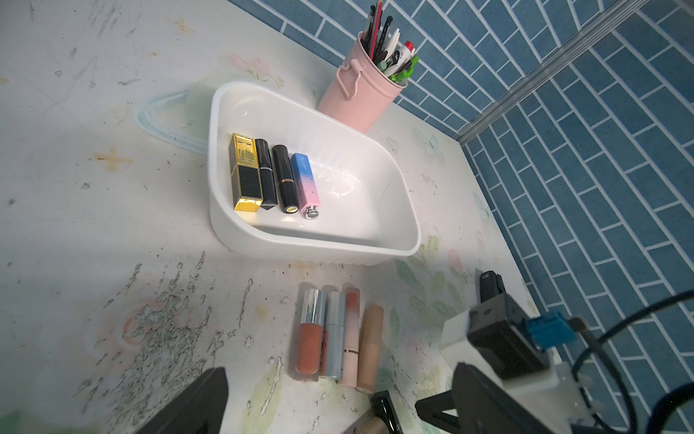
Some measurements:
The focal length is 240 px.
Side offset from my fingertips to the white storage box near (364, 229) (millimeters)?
right by 37 mm

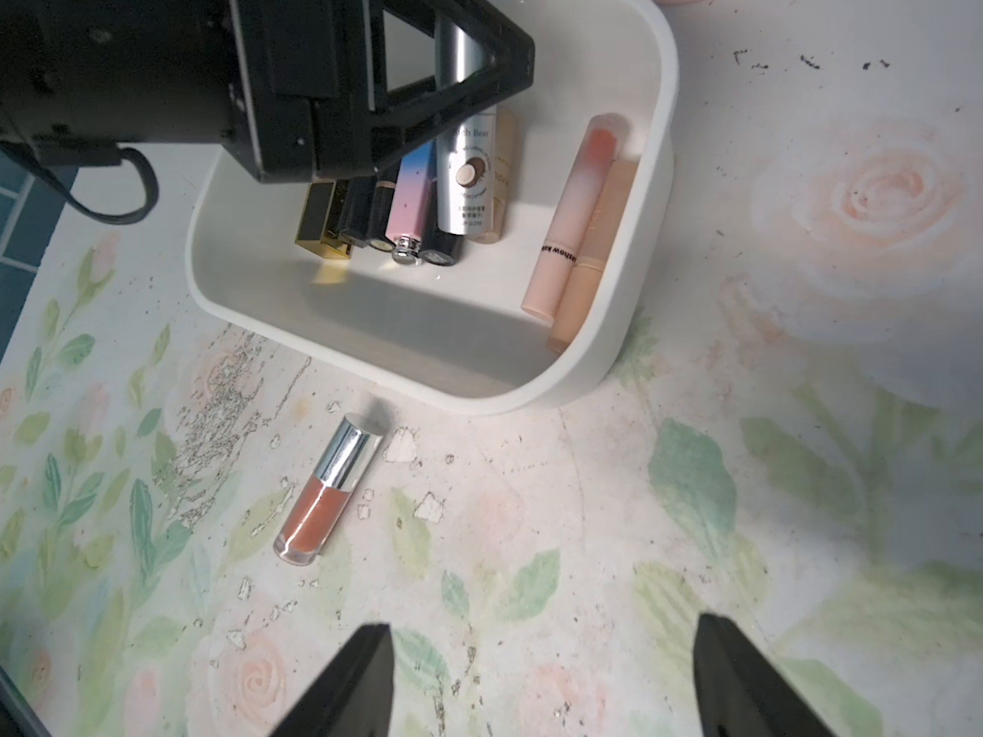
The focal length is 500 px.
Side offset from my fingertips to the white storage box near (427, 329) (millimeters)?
left by 59 mm

